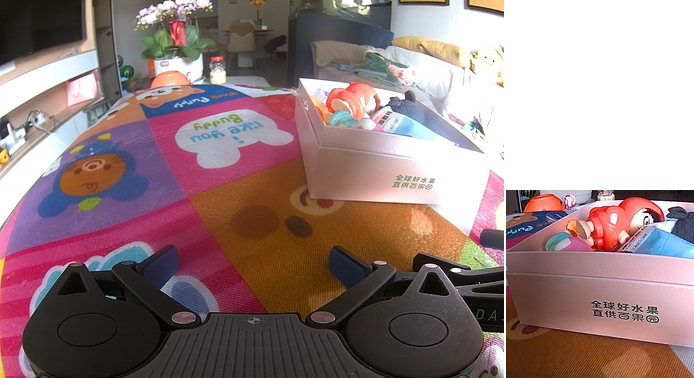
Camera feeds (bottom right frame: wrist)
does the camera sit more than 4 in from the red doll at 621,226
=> yes
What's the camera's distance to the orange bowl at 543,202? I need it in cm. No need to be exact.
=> 92 cm
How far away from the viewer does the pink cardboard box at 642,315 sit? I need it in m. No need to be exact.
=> 0.18 m
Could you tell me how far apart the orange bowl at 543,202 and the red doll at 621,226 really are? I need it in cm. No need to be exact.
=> 74 cm
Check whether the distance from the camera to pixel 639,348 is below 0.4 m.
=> yes
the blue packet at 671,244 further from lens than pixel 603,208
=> no
